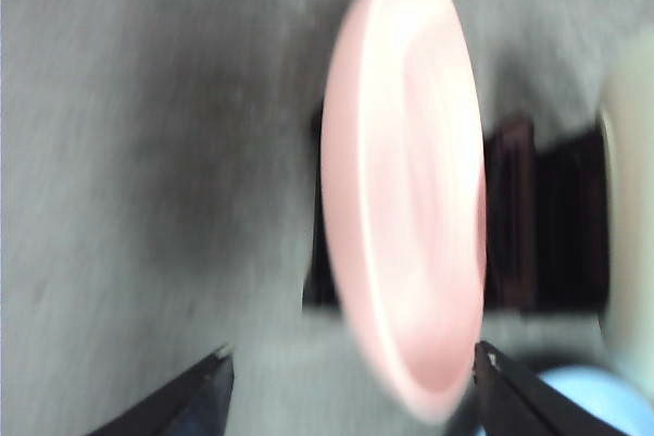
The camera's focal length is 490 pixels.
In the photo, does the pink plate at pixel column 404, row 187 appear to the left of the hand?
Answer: no
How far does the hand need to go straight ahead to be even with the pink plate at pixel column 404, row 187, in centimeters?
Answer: It's 14.6 cm.
